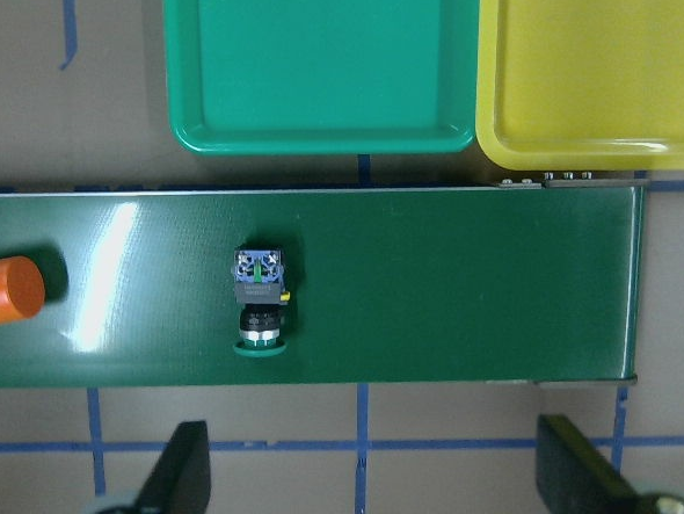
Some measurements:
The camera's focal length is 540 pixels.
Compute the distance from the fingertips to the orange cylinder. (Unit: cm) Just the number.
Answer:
32.9
